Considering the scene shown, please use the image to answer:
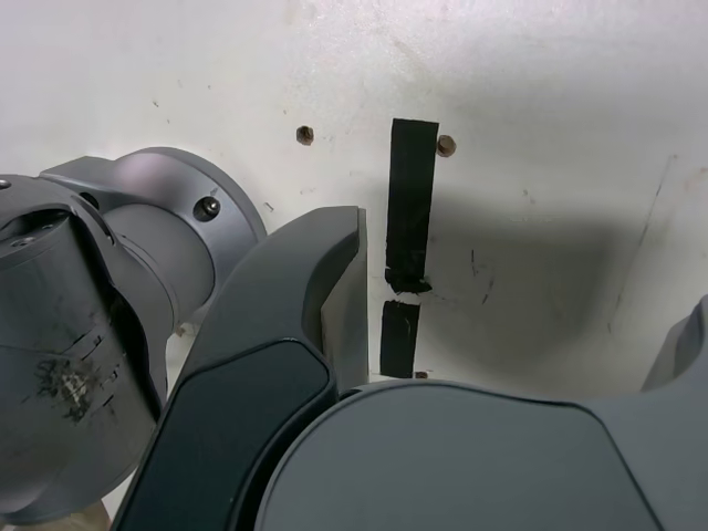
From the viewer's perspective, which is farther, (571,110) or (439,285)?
(439,285)

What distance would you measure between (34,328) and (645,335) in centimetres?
24.9

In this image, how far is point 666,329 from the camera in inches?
7.85

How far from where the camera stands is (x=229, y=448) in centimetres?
6.1

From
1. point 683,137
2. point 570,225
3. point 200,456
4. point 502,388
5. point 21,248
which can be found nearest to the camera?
point 200,456

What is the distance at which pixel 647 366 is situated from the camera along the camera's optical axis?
0.21m

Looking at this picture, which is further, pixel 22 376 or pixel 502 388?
pixel 502 388

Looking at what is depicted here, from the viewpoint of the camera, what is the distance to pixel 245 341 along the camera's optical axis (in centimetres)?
7.6

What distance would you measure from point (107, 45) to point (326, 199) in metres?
0.12

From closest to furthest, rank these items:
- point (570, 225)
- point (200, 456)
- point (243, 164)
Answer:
point (200, 456)
point (570, 225)
point (243, 164)

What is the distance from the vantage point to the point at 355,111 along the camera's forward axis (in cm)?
18.5

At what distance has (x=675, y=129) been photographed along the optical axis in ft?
0.52

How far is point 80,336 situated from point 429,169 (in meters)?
0.15

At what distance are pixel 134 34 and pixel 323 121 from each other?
0.10m

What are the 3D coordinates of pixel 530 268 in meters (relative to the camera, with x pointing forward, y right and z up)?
(0.201, 0.084, -0.001)

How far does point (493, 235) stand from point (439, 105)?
0.207 feet

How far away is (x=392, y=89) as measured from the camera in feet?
0.58

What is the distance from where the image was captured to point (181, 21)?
0.606ft

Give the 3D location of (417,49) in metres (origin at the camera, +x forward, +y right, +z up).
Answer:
(0.167, 0.026, 0.084)

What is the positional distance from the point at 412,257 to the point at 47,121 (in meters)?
0.21

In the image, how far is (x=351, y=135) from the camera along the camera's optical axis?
191 millimetres

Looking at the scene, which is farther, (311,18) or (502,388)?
(502,388)

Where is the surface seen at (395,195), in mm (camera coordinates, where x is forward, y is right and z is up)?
(200, 21, 33)
